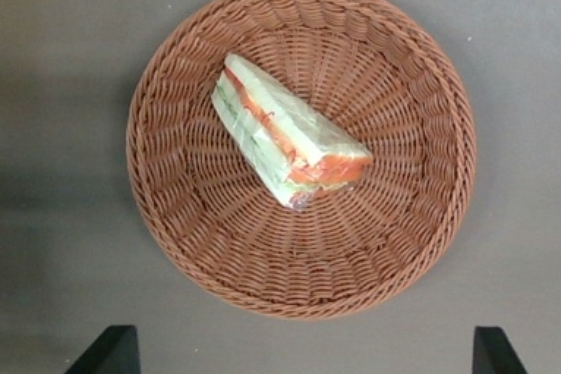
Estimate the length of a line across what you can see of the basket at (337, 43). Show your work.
Actual span ~ 29.2 cm
Edges: (128, 149), (475, 149)
Span in the image = 475 - 128 = 347 px
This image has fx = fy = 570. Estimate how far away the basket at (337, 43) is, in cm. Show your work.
Depth = focal length * actual span / span in the image = 570 * 29.2 / 347 = 48.0 cm
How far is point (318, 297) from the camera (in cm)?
51.8
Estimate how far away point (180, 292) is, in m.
0.566
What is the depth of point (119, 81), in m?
0.515
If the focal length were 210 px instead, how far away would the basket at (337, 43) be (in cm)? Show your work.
Depth = focal length * actual span / span in the image = 210 * 29.2 / 347 = 17.7 cm
